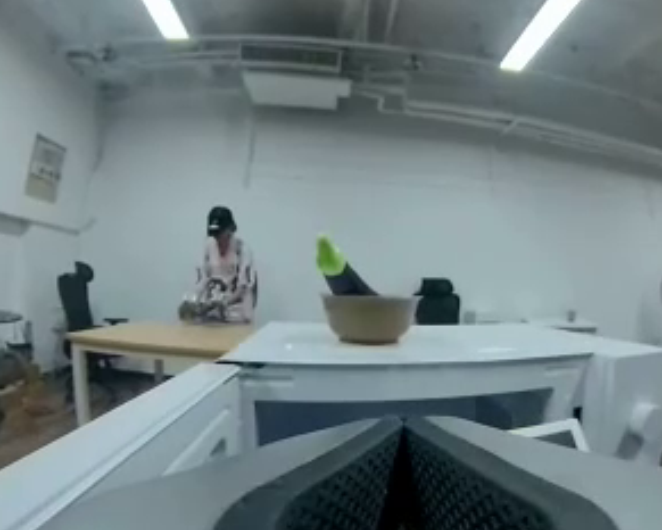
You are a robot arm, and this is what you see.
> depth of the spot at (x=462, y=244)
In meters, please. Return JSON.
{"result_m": 3.63}
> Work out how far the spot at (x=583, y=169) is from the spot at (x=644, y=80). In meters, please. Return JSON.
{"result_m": 1.57}
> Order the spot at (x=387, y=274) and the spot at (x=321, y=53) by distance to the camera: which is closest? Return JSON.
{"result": "spot at (x=321, y=53)"}
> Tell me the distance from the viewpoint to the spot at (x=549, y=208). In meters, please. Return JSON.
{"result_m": 3.62}
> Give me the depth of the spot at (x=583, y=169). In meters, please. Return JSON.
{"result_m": 3.63}
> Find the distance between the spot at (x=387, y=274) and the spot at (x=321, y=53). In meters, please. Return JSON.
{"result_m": 2.30}
